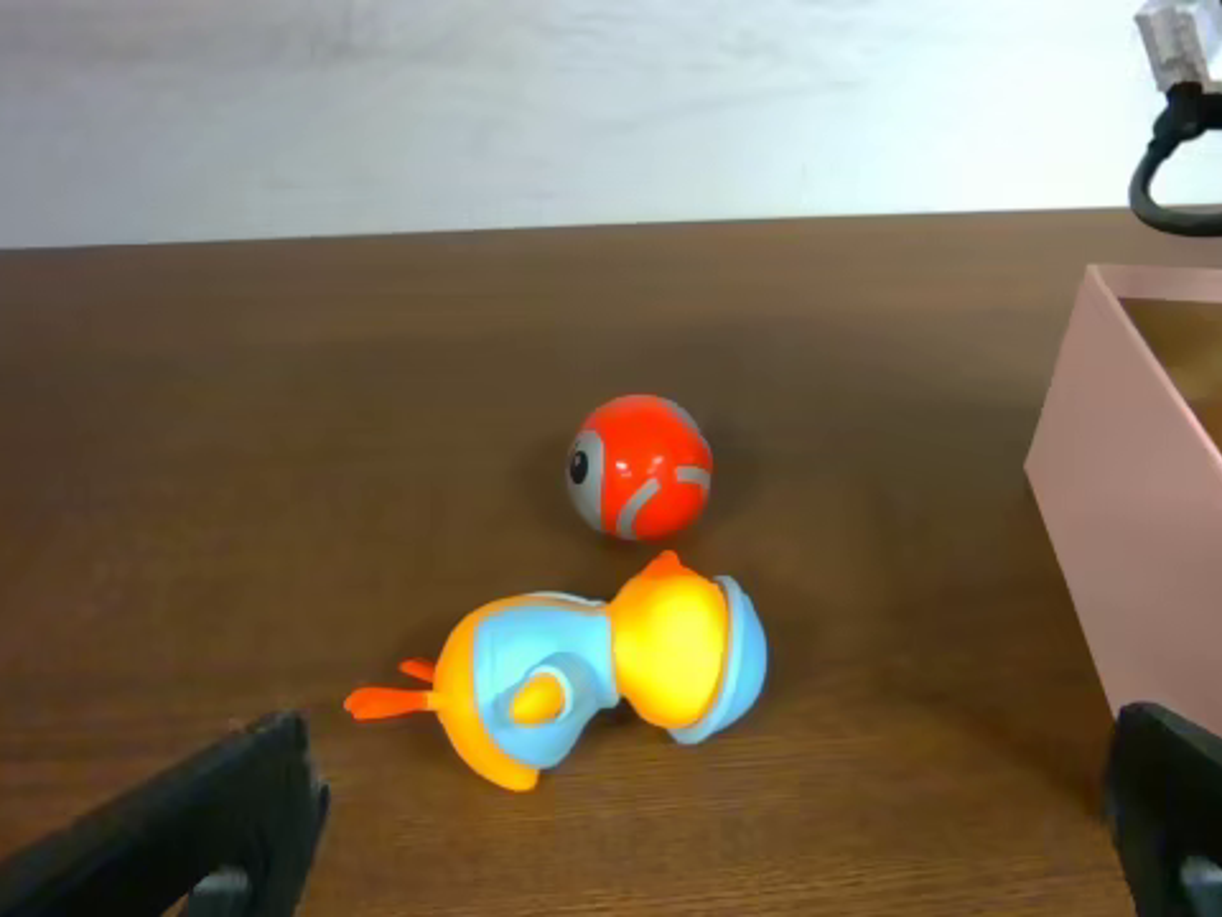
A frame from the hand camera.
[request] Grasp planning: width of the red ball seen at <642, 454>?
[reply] About 5.5 cm across.
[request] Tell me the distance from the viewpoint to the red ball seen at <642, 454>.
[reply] Depth: 31.1 cm.
